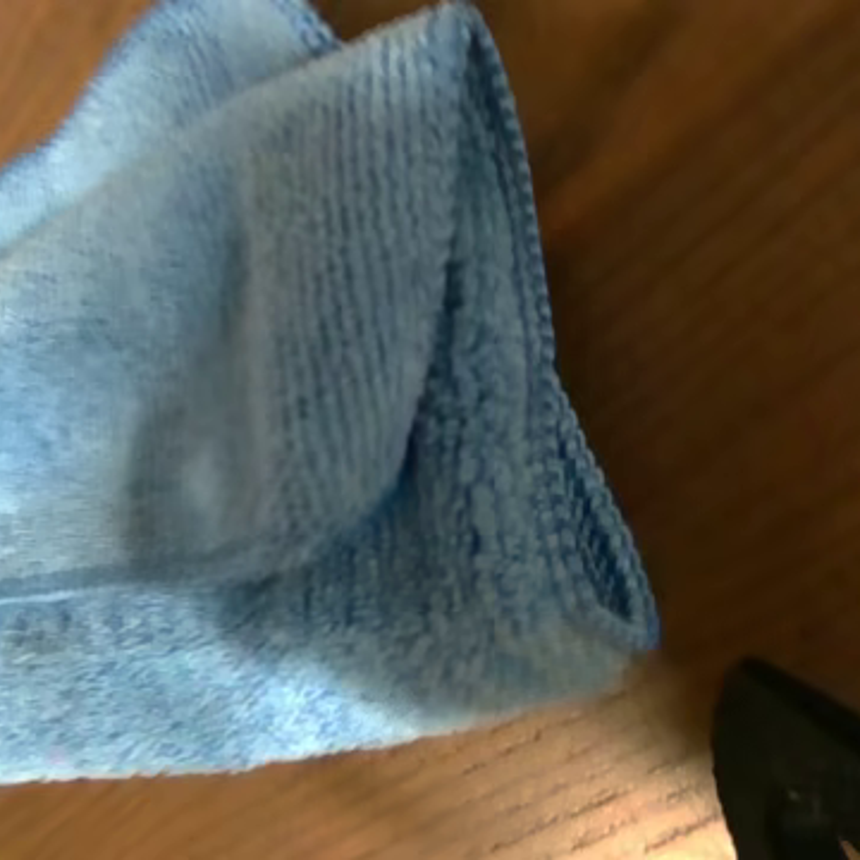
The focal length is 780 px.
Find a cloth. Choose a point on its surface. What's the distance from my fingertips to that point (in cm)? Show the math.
Where the fingertips would meet: pixel (333, 711), depth ≈ 9.5 cm
Cloth: pixel (168, 452), depth ≈ 13.1 cm
Forward = object depth − fingertip depth = 13.1 − 9.5 = 3.6 cm
Right of the fingertips ≈ -2.8 cm
Down from the fingertips ≈ -3.0 cm
Straight-line distance = √(forward² + right² + down²) = √(3.6² + (-2.8)² + (-3.0)²) = 5.5 cm
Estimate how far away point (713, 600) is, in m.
0.097
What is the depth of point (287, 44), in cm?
12.3
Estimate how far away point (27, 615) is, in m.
0.151
